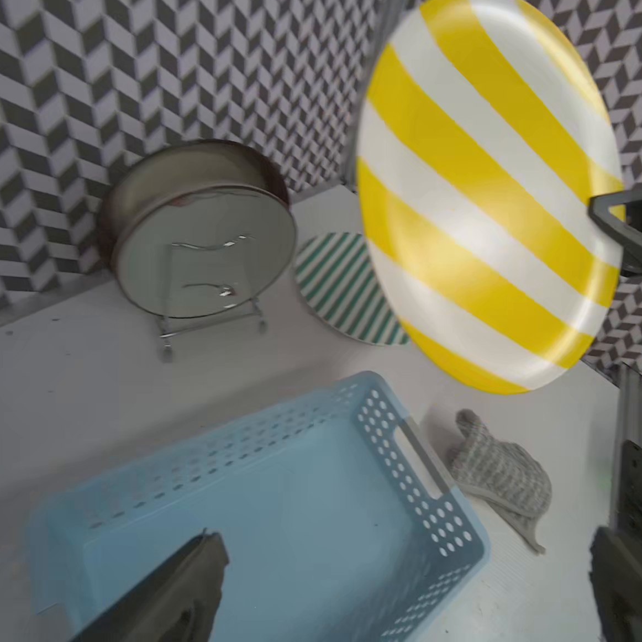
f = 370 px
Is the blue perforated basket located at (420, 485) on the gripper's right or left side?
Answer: right
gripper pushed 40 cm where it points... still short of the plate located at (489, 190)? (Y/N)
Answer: N
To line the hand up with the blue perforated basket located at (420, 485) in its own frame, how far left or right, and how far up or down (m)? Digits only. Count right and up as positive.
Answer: 0.052, -0.235
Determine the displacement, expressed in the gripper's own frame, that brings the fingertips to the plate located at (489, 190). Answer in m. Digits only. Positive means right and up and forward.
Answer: 0.083, 0.050, 0.212
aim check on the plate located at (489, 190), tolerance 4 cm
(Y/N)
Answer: N
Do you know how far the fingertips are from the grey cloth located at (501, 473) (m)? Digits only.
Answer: 0.406
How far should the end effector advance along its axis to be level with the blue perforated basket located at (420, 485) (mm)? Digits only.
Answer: 222
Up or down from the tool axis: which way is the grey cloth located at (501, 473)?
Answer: down
